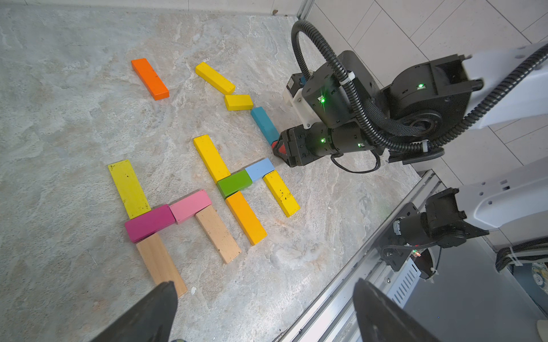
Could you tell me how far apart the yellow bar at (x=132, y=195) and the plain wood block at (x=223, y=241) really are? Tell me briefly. My estimate is 15.0 cm.
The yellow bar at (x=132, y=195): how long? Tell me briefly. It's 8.5 cm long.
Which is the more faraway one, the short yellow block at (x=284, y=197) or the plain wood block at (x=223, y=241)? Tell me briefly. The short yellow block is deeper.
